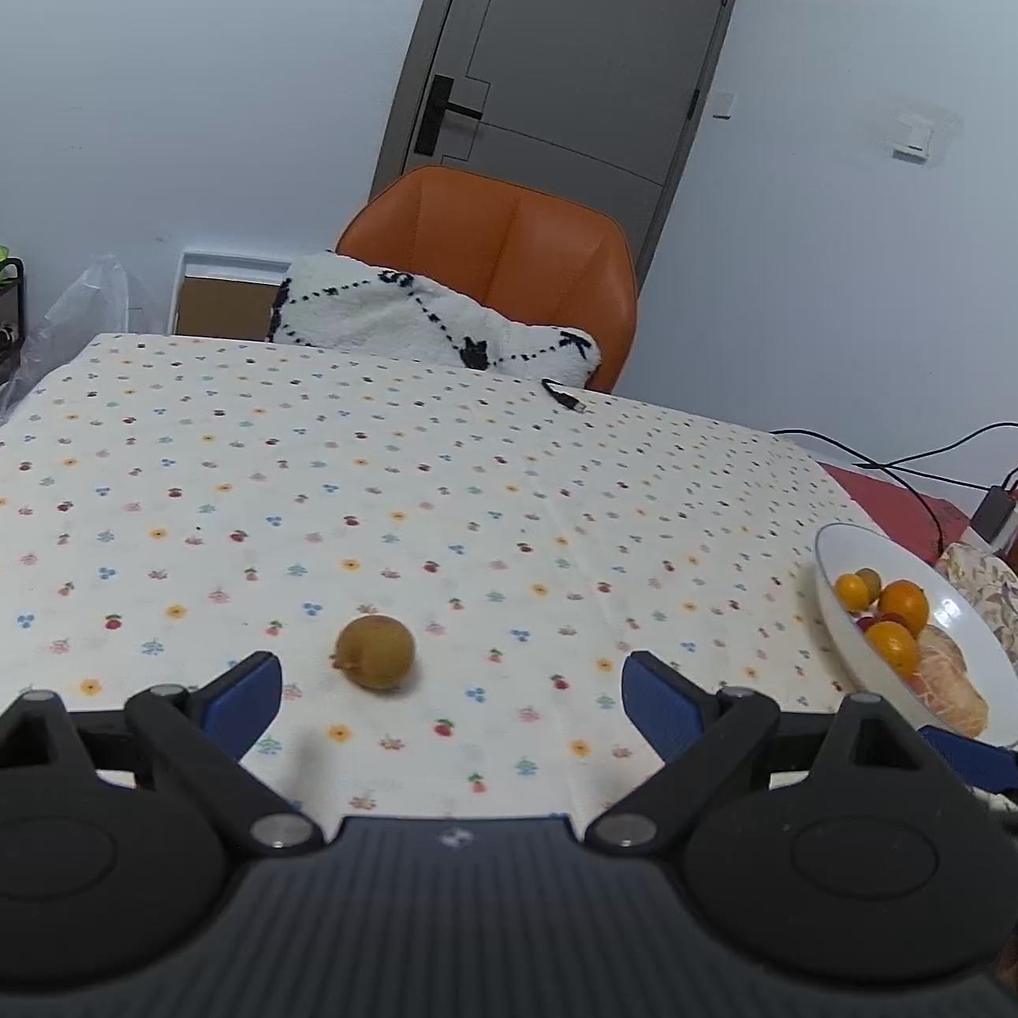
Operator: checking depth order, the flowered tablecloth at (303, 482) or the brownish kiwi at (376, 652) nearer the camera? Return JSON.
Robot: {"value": "brownish kiwi"}
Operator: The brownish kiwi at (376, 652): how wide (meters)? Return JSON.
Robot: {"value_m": 0.029}
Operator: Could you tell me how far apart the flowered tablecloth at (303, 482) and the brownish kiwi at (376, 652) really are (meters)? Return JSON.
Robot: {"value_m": 0.130}
